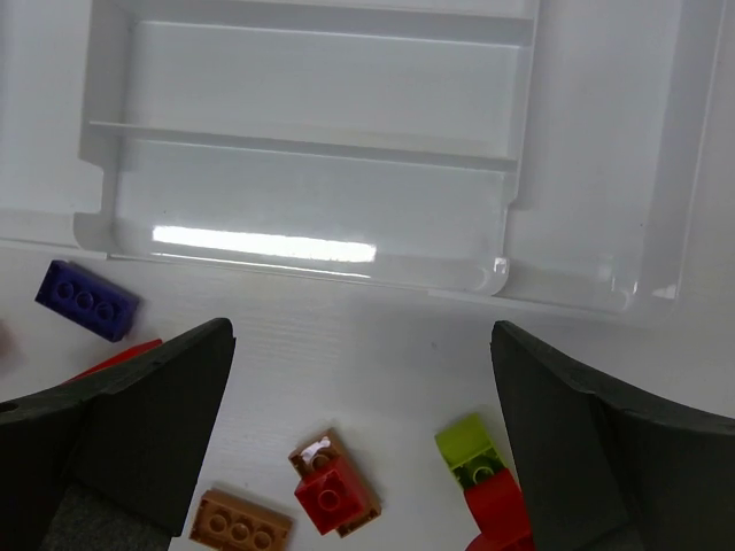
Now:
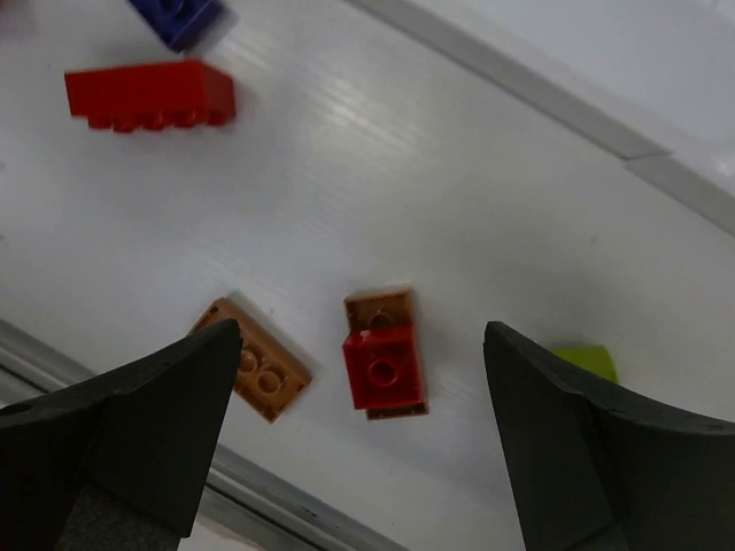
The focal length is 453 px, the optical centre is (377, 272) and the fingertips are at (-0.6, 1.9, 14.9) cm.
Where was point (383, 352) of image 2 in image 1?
[324, 485]
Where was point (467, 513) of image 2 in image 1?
out of view
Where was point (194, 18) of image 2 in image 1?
[125, 314]
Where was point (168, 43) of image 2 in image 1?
[112, 337]
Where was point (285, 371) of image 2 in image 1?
[271, 526]
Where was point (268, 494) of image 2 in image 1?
out of view
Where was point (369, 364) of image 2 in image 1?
[317, 498]
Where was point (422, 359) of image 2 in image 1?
[362, 475]
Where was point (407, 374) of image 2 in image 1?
[346, 494]
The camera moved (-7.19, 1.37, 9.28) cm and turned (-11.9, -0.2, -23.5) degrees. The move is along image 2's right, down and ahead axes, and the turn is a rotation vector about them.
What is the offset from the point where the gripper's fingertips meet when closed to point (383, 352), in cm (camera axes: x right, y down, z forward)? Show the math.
In image 1: (324, 485)
Lens distortion: small
Without the rotation = (324, 485) rotated by (11.9, 0.2, 23.5) degrees = (272, 346)
Disparity in x = 272 − 383 = -111 px
Pixels from centre = 272 − 377 = -105 px
Depth = (focal length × move right − pixels from centre × move ahead) / disparity = (453 × (-7.19) − (-105) × 9.28) / (-111) = (-3257.07 − (-974.4)) / (-111) = -2282.67 / (-111) = 20.6 cm
Right of the camera = (x − centre x) × depth / focal length = (383 − 377) × 20.6 / 453 = 0.3 cm
Down from the camera = (y − centre y) × depth / focal length = (352 − 272) × 20.6 / 453 = 3.6 cm
Offset = (right, down, depth) − fingertips = (0.3, 3.6, 20.6) − (-0.6, 1.9, 14.9) = (0.9, 1.7, 5.7) cm
Would the fingertips close on that exact spot? no
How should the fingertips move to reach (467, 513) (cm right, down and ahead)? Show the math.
In image 1: out of view, so can't triangulate
Depth by eye ≈ 24.2 cm
Right of the camera ≈ 4.9 cm
Down from the camera ≈ 13.1 cm
Offset = (right, down, depth) − fingertips = (4.9, 13.1, 24.2) − (-0.6, 1.9, 14.9) = (5.5, 11.2, 9.3) cm
Would the fingertips close on that exact spot? no
